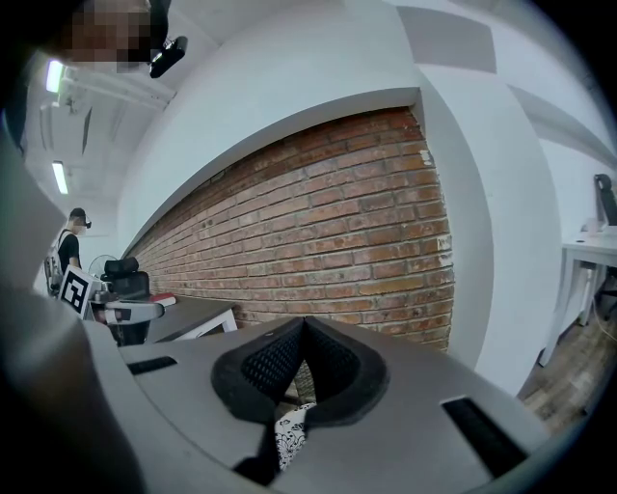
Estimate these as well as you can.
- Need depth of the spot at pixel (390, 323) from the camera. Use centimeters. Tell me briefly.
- The depth of the spot at pixel (390, 323) is 47.5 cm.
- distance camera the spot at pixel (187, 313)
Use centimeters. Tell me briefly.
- The spot at pixel (187, 313) is at a depth of 58.4 cm.
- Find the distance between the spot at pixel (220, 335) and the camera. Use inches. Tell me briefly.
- The depth of the spot at pixel (220, 335) is 2.4 in.
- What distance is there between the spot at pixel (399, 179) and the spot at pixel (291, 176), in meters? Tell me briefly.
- Going straight from the spot at pixel (399, 179) to the spot at pixel (291, 176) covers 0.411 m.
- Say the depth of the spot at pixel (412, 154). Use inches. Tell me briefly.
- Relative to the camera, the spot at pixel (412, 154) sits at a depth of 16.1 in.
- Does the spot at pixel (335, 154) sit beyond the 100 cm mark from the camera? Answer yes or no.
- no
